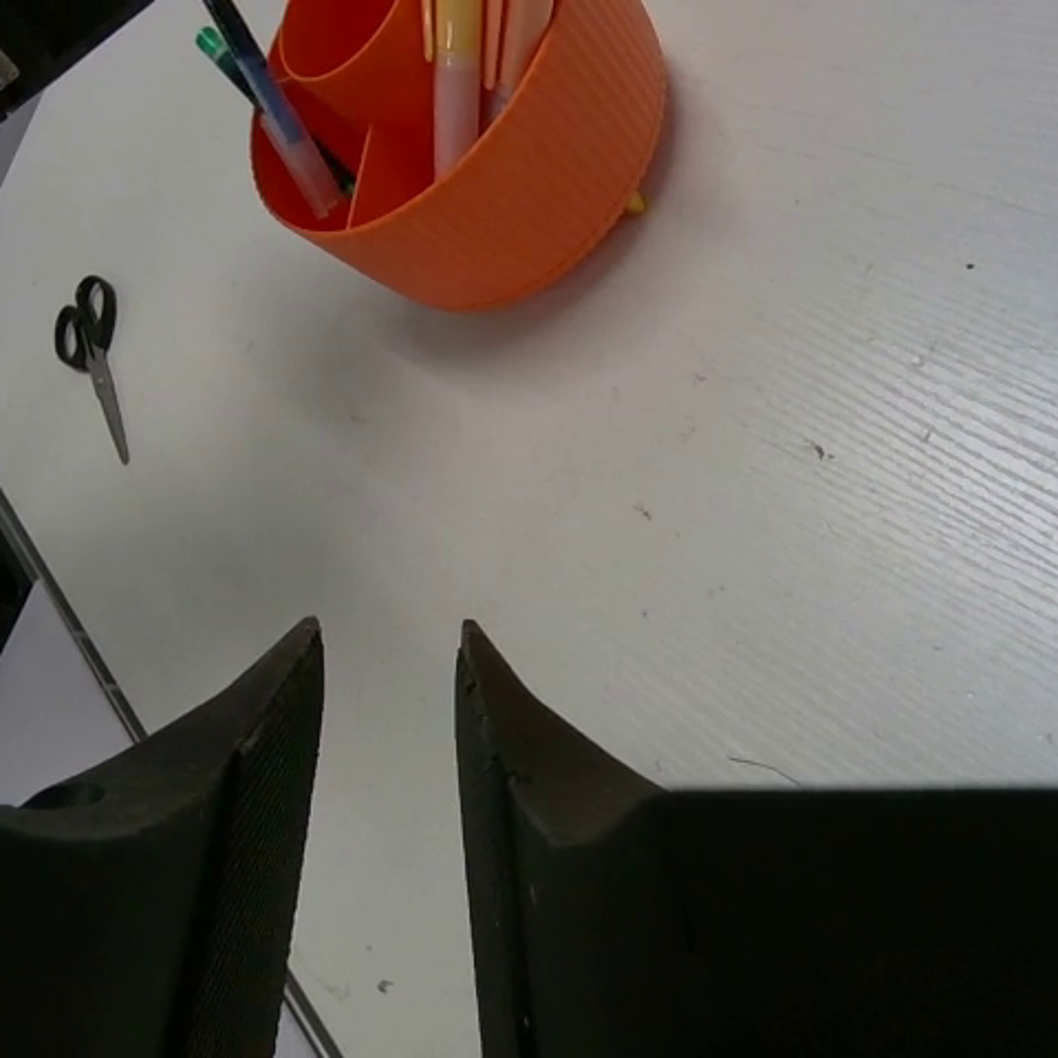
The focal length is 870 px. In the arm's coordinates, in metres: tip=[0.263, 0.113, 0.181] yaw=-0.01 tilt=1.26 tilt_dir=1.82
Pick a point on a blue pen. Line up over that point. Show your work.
Blue pen: at (285, 131)
Going straight down, the gripper lands at: (731, 713)
Gap right in the image ~ -0.109 m
Gap up in the image ~ 0.211 m
Image right, in the arm's axes = (cos(yaw), sin(yaw)) = (cos(-0.01), sin(-0.01)) = (1.000, -0.010)
Image up, in the arm's axes = (-sin(yaw), cos(yaw)) = (0.010, 1.000)
Move = gap right * image right + gap up * image up = -0.109 * (1.000, -0.010) + 0.211 * (0.010, 1.000) = (-0.107, 0.212) m
Goal = tip + move = (0.263, 0.113) + (-0.107, 0.212) = (0.156, 0.325) m
Length of the move = sqrt((-0.107)**2 + 0.212**2) = 0.237 m
Lined up to begin with (within 0.02 m)? 0.237 >= 0.02, so no
